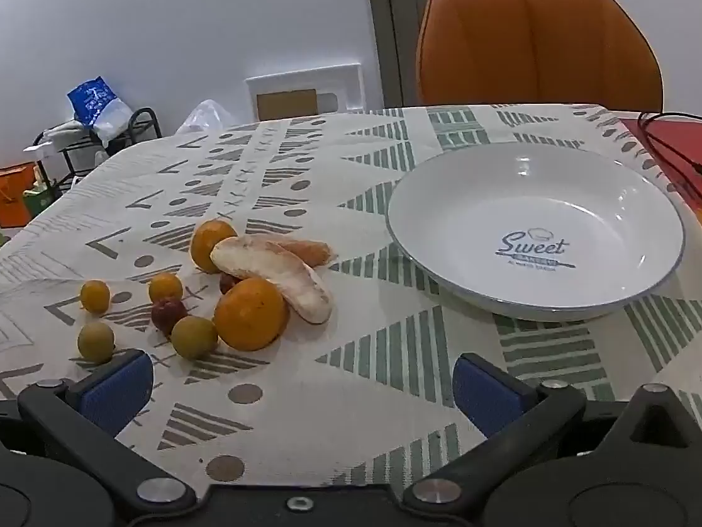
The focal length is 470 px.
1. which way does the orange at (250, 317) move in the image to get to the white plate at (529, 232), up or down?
up
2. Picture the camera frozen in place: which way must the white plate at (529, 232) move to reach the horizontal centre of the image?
left
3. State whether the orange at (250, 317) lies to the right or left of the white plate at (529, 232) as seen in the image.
left
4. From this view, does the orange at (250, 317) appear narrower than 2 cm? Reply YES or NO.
NO
